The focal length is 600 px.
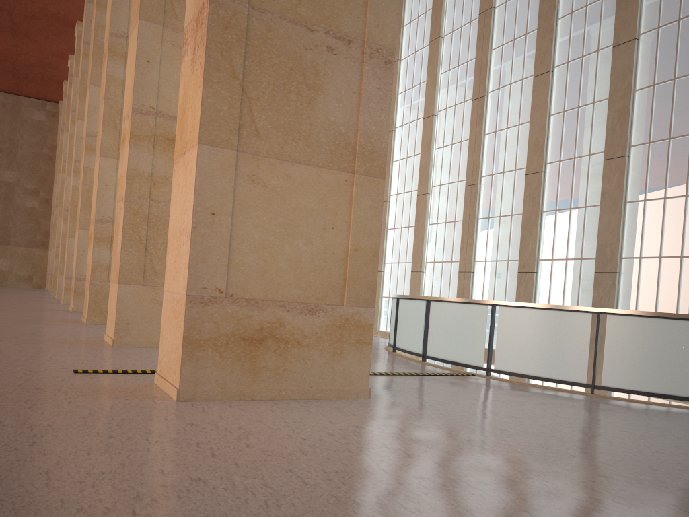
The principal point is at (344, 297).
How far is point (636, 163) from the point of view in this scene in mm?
17648

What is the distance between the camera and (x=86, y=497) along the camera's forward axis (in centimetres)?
434

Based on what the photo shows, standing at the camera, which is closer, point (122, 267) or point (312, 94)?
point (312, 94)

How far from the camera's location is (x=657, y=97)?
17.2 meters

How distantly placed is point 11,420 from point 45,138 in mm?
56602

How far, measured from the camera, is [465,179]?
24.5 m

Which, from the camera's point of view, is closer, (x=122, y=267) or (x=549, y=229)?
(x=122, y=267)

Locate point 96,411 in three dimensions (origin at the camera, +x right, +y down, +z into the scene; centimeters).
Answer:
(-296, 136, 710)

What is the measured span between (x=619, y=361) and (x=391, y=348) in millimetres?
8541

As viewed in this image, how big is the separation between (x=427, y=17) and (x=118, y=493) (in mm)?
27979

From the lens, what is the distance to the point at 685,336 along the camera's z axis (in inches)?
446

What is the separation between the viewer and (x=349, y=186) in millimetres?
9277

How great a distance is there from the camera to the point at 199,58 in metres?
8.36

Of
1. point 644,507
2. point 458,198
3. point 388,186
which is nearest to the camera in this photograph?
point 644,507

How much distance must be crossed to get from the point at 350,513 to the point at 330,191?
18.7ft

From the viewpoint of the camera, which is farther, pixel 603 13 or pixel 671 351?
pixel 603 13

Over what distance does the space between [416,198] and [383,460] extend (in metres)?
22.6

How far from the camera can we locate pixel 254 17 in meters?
8.45

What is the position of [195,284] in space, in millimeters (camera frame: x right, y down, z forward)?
(-2045, -180, 8168)

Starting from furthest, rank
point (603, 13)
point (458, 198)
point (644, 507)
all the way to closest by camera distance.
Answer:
1. point (458, 198)
2. point (603, 13)
3. point (644, 507)

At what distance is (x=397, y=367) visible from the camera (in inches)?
563

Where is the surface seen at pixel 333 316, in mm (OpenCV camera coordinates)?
(-172, 296, 9205)

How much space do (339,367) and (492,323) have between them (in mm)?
5628
